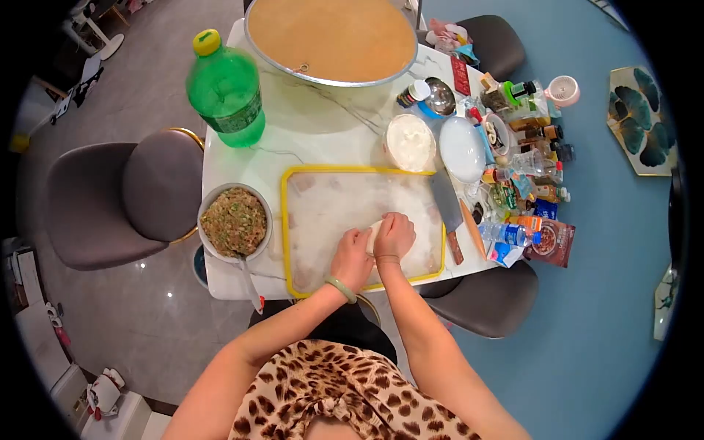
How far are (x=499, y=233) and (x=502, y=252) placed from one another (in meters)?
0.123

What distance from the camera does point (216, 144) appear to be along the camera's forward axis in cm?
43.8

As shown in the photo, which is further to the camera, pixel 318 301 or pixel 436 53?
pixel 436 53

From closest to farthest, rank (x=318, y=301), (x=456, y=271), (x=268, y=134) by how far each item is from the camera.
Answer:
(x=318, y=301) < (x=268, y=134) < (x=456, y=271)

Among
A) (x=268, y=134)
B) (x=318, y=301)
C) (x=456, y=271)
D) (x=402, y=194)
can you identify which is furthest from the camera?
(x=456, y=271)

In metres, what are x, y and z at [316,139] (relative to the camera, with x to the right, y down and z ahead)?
(-0.059, -0.179, 0.488)

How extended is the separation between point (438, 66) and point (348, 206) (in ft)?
1.888

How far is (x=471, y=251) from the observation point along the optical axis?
64.0 centimetres

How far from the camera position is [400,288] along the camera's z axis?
40.3 cm

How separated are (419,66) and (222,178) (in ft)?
2.161

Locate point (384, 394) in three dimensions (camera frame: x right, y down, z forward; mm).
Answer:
(48, 203, 199)

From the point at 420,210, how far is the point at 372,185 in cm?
15.1

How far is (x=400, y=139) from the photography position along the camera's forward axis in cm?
47.7

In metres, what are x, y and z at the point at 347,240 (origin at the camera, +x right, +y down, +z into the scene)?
(0.010, 0.044, 0.460)

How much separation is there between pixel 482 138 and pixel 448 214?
0.290 metres

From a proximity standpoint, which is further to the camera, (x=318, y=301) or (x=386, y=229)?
(x=386, y=229)

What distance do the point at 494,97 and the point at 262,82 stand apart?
2.609ft

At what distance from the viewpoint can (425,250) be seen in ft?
1.906

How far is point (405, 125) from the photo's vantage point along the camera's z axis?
479 millimetres

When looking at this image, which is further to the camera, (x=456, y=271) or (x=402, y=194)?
(x=456, y=271)

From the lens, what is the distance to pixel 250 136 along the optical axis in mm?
381

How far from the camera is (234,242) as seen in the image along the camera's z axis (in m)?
0.372

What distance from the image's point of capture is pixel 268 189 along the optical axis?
1.525ft
